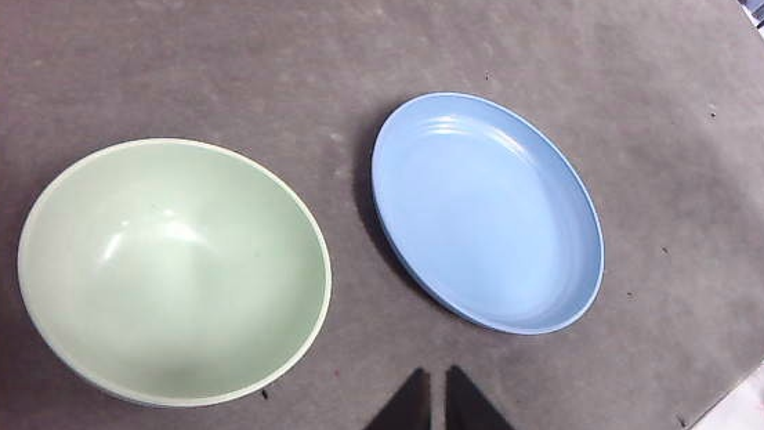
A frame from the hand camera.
(1) side-to-side offset of the bowl at pixel (174, 263) from fingertips
Measure in inches.
Solution: Left by 5.7 in
(2) Still short of the bowl at pixel (174, 263) after the jaws advance 4 in straight ahead? Yes or no?
Solution: Yes
(3) 30 in forward along the gripper axis — would that still leave it short of the plate at pixel (488, 215)? Yes or no?
Solution: No
(4) I need to line up with the plate at pixel (488, 215). How far sideways? Measure in inches.
Solution: Right by 1.5 in
